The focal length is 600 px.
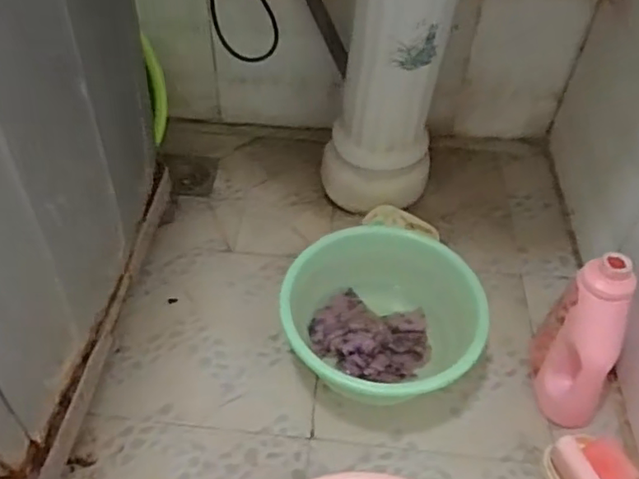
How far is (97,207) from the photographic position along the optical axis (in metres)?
0.70

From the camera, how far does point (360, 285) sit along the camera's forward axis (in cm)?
90.0

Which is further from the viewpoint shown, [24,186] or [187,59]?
[187,59]

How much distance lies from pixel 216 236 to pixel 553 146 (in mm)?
654

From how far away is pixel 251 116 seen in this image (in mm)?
1198

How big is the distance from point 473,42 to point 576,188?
0.31 meters

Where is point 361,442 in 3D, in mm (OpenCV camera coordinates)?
(53, 260, 772)

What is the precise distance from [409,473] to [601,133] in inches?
22.50

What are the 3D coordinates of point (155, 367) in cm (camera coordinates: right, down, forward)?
(-22.7, 17.7, 81.6)

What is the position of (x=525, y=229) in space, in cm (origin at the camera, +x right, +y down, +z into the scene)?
(34.5, -1.7, 102.5)

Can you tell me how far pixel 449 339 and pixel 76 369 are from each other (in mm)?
497

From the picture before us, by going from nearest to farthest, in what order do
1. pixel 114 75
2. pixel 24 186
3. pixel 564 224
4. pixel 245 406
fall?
pixel 24 186, pixel 114 75, pixel 245 406, pixel 564 224

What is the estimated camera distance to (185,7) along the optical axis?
1004 mm

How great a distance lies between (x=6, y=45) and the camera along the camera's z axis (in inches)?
18.36

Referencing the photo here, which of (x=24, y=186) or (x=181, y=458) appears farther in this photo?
(x=181, y=458)

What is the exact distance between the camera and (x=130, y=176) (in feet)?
2.67

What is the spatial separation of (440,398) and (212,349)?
12.64 inches

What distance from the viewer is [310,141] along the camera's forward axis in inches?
45.83

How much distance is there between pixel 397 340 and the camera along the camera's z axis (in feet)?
2.76

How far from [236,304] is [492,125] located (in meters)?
0.62

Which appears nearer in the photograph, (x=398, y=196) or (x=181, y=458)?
(x=181, y=458)

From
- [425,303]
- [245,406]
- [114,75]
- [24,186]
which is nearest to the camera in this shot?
[24,186]

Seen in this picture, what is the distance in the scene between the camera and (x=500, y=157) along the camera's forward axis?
1.20 metres
